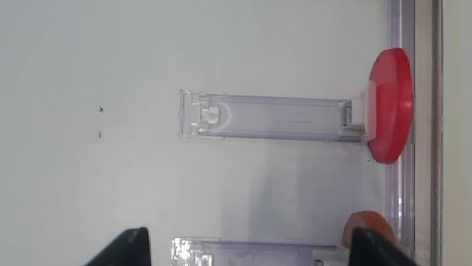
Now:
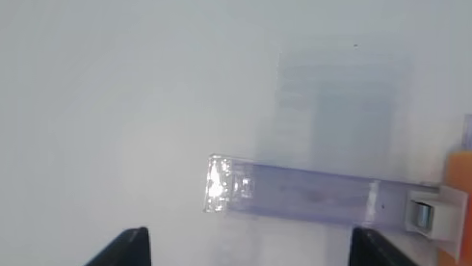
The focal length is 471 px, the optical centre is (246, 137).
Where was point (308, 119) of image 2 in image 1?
out of view
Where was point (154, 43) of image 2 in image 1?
out of view
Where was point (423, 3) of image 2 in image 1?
out of view
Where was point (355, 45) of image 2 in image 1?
out of view
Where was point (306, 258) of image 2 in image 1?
out of view
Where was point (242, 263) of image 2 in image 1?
out of view
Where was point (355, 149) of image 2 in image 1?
out of view
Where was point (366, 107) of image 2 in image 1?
out of view
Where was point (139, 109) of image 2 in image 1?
out of view
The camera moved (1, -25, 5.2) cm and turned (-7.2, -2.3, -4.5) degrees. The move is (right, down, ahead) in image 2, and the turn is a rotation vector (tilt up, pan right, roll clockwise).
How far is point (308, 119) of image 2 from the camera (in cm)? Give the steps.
In image 1: out of view, so can't triangulate
Depth ~ 31.7 cm
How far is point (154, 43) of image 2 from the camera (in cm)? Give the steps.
In image 1: out of view, so can't triangulate
Depth ~ 31.9 cm
